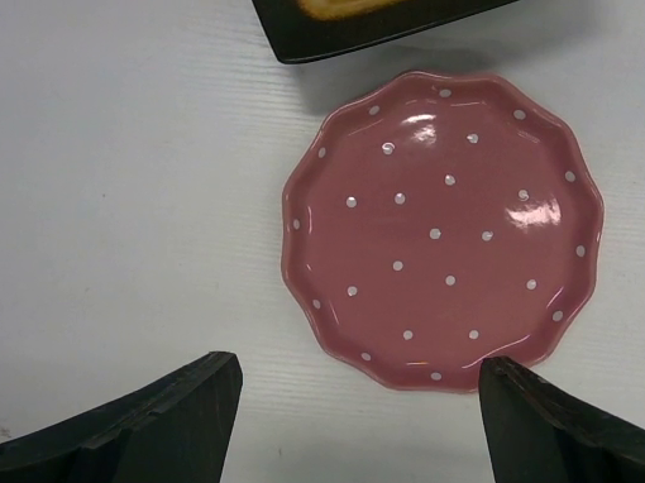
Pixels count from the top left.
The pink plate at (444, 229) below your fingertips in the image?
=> no
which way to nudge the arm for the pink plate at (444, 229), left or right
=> right
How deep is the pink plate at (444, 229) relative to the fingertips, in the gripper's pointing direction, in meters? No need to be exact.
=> 0.15
